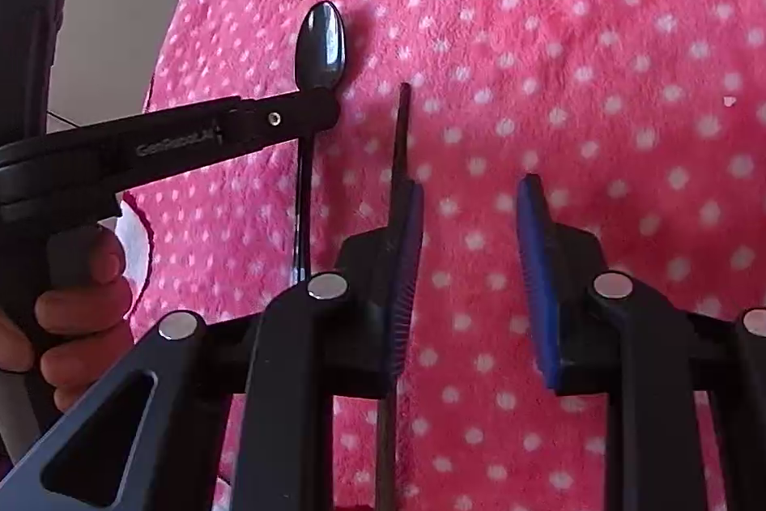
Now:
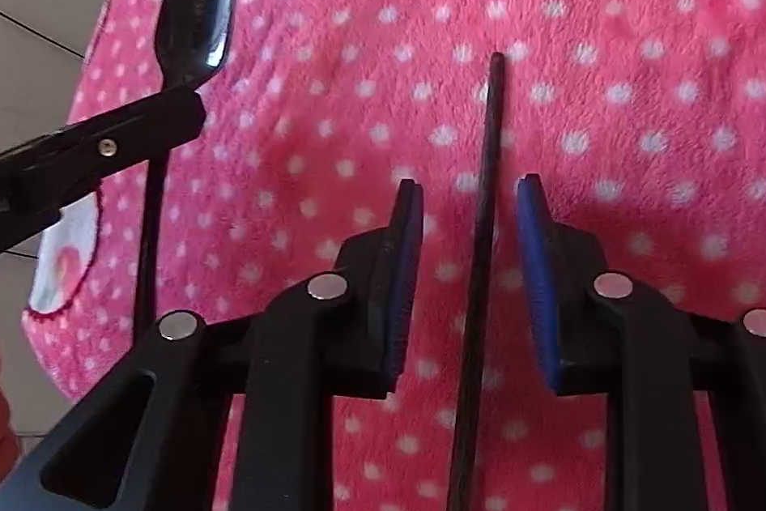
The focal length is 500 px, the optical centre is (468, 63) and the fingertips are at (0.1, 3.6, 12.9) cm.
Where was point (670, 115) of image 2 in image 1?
[517, 105]
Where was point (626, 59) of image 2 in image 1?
[487, 71]
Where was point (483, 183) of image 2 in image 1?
[393, 174]
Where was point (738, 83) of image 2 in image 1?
[570, 73]
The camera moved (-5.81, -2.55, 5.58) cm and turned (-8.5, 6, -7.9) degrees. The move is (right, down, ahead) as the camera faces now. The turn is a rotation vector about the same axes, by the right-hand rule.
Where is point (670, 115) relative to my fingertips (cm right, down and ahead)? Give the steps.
In image 1: (517, 105)
Lens distortion: small
With the camera's turn undone = (517, 105) rotated by (8.5, -6, 7.9) degrees = (463, 34)
Shift in x = 463 - 670 = -207 px
Pixels from centre = 463 - 468 = -5 px
Depth = (focal length × move right - pixels from centre × move ahead) / shift = (500 × (-5.81) - (-5) × 5.58) / (-207) = (-2905 - (-27.9)) / (-207) = -2877.1 / (-207) = 13.9 cm
Right of the camera ≈ 6.0 cm
Down from the camera ≈ 1.5 cm
Offset = (right, down, depth) - fingertips = (6.0, 1.5, 13.9) - (0.1, 3.6, 12.9) = (5.9, -2.1, 1.0) cm
Would closing now pinch that exact spot? no
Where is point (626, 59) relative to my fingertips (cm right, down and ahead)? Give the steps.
In image 1: (487, 71)
Lens distortion: small
With the camera's turn undone = (487, 71) rotated by (8.5, -6, 7.9) degrees = (438, -5)
Shift in x = 438 - 626 = -188 px
Pixels from centre = 438 - 468 = -30 px
Depth = (focal length × move right - pixels from centre × move ahead) / shift = (500 × (-5.81) - (-30) × 5.58) / (-188) = (-2905 - (-167.4)) / (-188) = -2737.6 / (-188) = 14.6 cm
Right of the camera = (x - centre x) × depth / focal length = (626 - 468) × 14.6 / 500 = 4.6 cm
Down from the camera = (y - centre y) × depth / focal length = (59 - 63) × 14.6 / 500 = -0.1 cm
Offset = (right, down, depth) - fingertips = (4.6, -0.1, 14.6) - (0.1, 3.6, 12.9) = (4.5, -3.7, 1.7) cm
Would closing now pinch that exact spot? no
